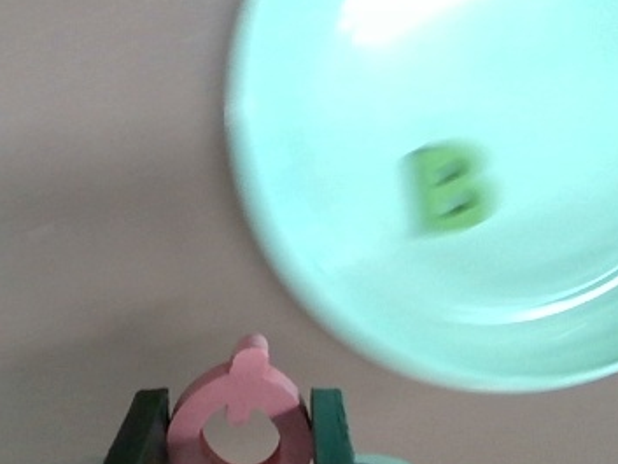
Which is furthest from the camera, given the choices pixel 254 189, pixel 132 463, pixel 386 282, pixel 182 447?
pixel 386 282

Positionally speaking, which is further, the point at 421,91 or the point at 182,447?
the point at 421,91

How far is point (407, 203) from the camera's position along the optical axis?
0.790 feet

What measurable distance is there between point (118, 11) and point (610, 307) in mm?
202

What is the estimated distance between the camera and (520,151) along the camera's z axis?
0.24 metres

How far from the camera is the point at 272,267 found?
9.68 inches

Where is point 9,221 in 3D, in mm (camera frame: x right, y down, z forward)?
(-105, -4, 233)

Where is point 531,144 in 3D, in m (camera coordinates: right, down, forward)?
(0.079, -0.031, 0.242)

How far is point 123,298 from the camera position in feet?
0.80

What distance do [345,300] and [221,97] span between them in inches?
3.20

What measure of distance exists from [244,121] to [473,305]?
0.351 feet

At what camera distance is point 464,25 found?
230mm

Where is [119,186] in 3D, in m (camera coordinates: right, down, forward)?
(-0.066, -0.016, 0.234)

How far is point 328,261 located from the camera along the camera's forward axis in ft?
0.76

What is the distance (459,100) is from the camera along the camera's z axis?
23.6cm

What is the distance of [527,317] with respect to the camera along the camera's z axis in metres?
0.25

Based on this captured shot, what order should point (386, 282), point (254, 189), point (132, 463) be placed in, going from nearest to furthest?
point (132, 463)
point (254, 189)
point (386, 282)

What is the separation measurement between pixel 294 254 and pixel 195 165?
1.90 inches

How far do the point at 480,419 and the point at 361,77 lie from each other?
139mm

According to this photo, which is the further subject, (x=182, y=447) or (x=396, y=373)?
(x=396, y=373)

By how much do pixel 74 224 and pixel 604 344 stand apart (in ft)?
0.63

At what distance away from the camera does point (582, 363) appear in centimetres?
24.5

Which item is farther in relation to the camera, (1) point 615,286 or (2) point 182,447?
(1) point 615,286
